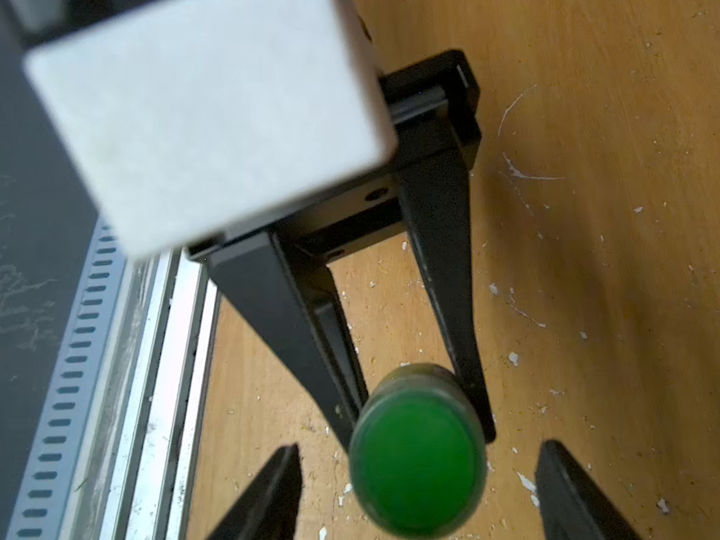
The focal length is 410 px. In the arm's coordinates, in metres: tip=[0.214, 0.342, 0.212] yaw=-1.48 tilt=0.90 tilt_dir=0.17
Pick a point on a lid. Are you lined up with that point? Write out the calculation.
Lid: at (417, 468)
Going straight down, the gripper lands at: (409, 466)
Error right in the image ≈ 0.002 m
Error up in the image ≈ 0.000 m
Image right, in the arm's axes = (cos(yaw), sin(yaw)) = (cos(-1.48), sin(-1.48)) = (0.091, -0.996)
Image up, in the arm's axes = (-sin(yaw), cos(yaw)) = (0.996, 0.091)
Move = error right · image right + error up · image up = 0.002 · (0.091, -0.996) + 0.000 · (0.996, 0.091) = (0.000, -0.002) m
Goal = tip + move = (0.214, 0.342) + (0.000, -0.002) = (0.214, 0.340) m
Length of the move = √(0.000² + (-0.002)²) = 0.002 m
Lined up (within 0.02 m)? 0.002 < 0.02, so yes
